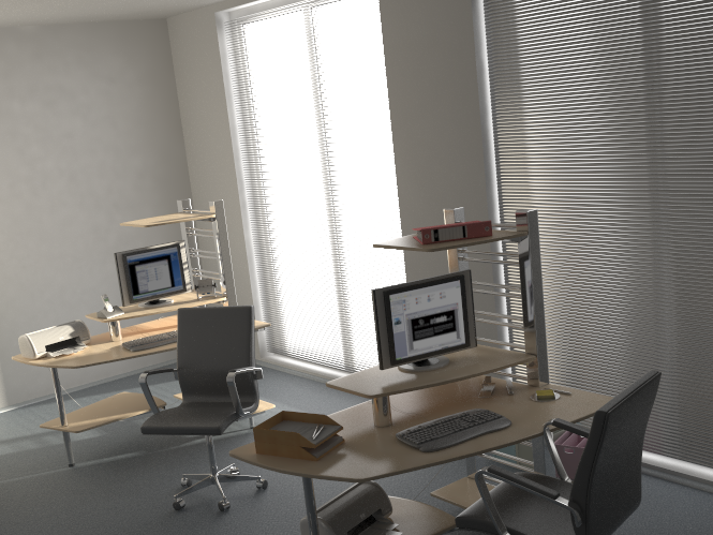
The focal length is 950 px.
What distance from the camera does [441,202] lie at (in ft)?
19.7

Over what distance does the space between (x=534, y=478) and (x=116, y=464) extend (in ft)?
10.5

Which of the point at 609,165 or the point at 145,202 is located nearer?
the point at 609,165

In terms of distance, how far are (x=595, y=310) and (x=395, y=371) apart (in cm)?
146

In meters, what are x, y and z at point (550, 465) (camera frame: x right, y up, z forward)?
(0.93, -0.95, 4.58)

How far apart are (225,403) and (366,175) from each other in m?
2.02

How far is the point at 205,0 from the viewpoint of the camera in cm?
726

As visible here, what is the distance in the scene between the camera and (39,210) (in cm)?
764

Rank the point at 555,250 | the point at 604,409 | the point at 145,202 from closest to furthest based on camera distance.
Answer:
1. the point at 604,409
2. the point at 555,250
3. the point at 145,202

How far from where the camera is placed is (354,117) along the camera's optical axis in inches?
268

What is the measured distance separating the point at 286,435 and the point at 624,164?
234 cm

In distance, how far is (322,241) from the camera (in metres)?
7.22

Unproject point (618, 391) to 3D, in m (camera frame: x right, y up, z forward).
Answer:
(1.45, -0.69, 5.31)

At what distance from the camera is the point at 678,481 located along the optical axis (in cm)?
500

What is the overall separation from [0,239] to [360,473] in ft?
15.9

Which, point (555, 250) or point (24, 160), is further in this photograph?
point (24, 160)

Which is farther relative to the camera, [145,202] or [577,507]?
[145,202]

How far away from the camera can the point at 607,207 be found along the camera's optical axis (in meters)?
5.14

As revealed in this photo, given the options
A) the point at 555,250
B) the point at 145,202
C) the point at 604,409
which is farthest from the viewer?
the point at 145,202

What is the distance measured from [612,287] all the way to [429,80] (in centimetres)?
171

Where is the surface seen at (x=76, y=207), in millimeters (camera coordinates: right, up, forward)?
(-2326, 499, 7835)

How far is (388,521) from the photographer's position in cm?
420

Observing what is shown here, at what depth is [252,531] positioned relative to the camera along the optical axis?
493cm
